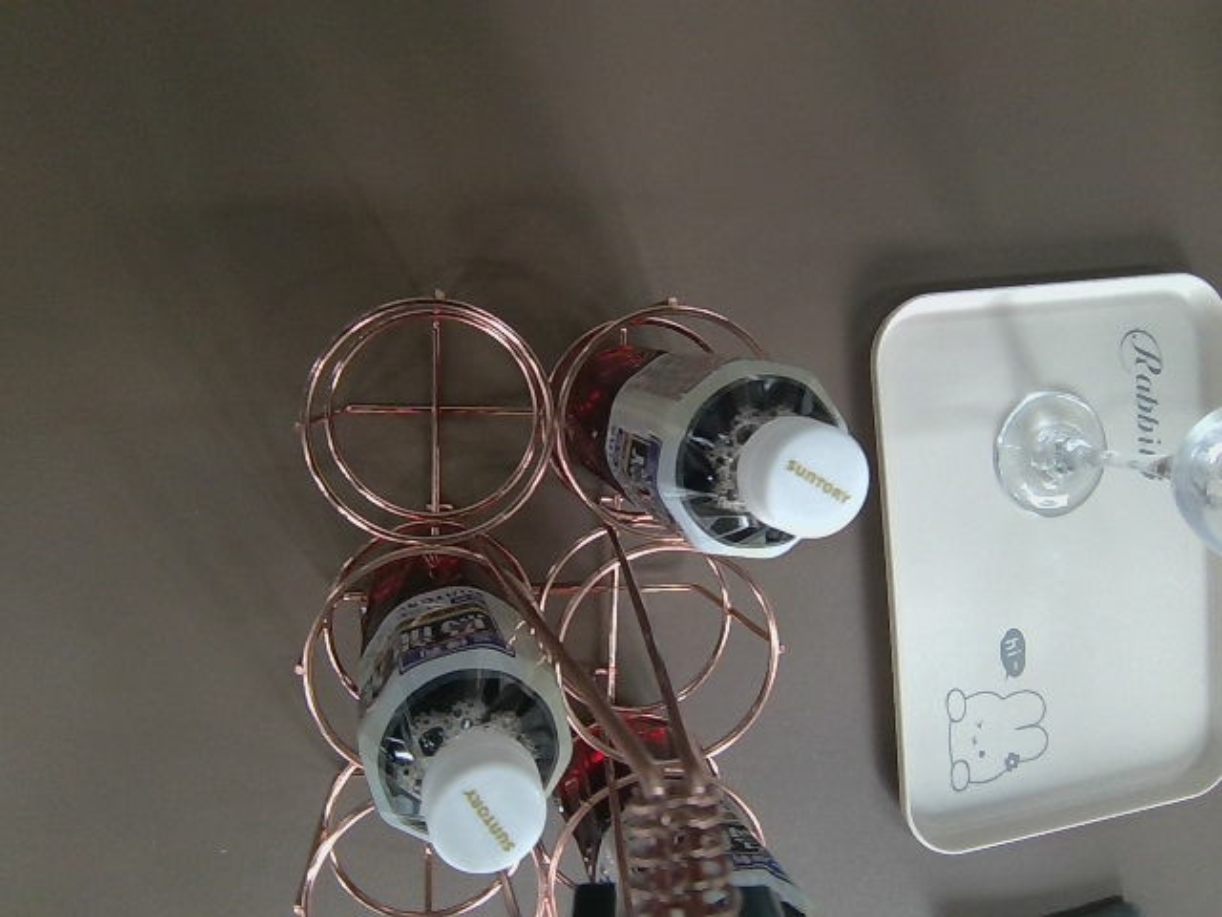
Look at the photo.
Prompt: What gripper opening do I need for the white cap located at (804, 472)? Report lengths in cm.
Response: About 3.8 cm.

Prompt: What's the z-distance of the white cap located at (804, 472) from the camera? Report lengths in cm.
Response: 25.3 cm from the camera.

